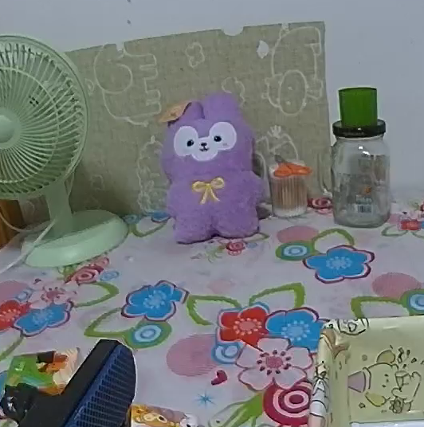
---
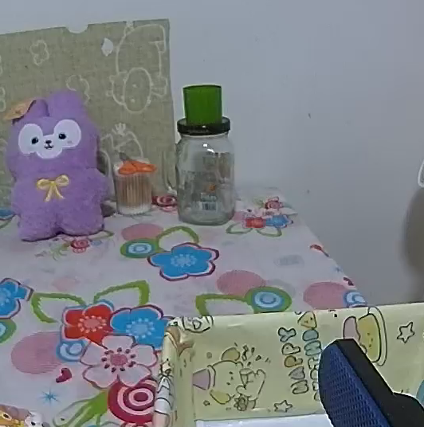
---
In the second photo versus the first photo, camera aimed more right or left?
right

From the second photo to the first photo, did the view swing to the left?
yes

